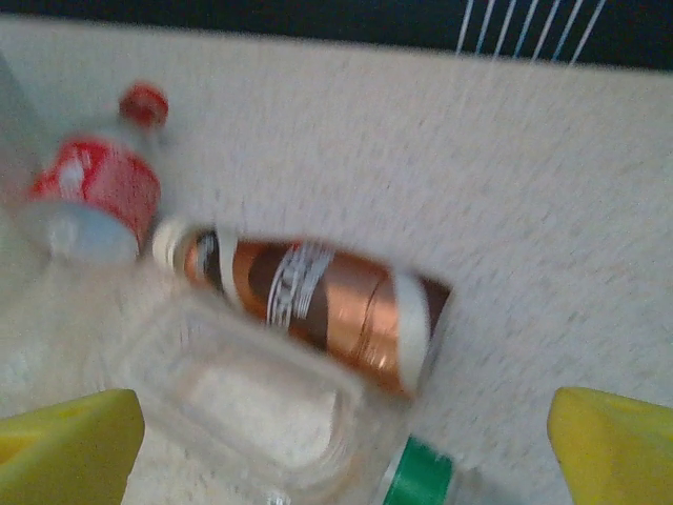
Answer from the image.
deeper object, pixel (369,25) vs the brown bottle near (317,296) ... pixel (369,25)
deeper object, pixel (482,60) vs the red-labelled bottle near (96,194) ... pixel (482,60)
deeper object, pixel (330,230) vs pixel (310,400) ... pixel (330,230)
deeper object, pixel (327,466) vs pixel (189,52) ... pixel (189,52)
